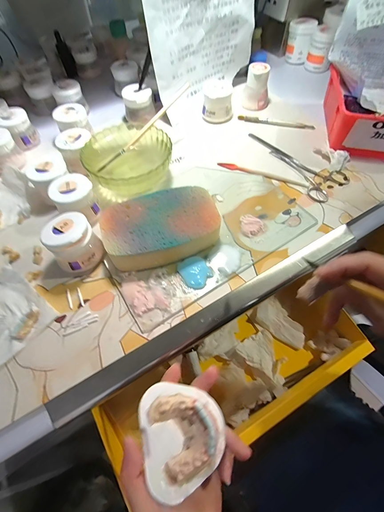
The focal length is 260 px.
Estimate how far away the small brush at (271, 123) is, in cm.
45.9
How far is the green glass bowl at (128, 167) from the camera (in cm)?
37.6
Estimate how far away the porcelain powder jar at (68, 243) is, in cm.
29.3
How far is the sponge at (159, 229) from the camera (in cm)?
31.0
